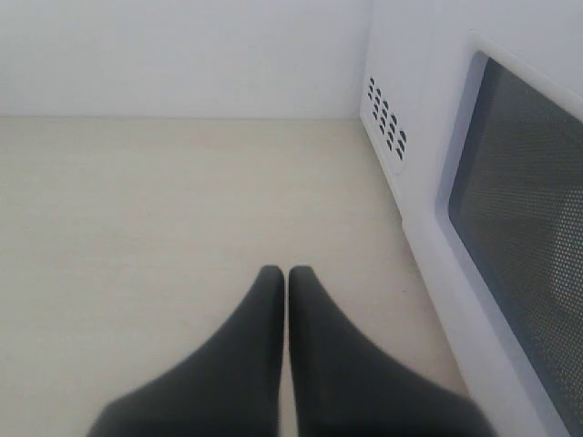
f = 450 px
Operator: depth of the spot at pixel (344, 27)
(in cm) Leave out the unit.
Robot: 60.1
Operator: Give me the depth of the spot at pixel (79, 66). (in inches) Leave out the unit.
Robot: 24.3
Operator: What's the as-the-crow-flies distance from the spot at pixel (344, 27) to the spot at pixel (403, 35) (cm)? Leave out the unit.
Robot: 16.6
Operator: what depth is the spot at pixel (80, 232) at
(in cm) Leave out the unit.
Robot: 44.1
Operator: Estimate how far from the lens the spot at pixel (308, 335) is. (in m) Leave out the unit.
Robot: 0.079
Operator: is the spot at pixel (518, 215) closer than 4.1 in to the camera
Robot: No.
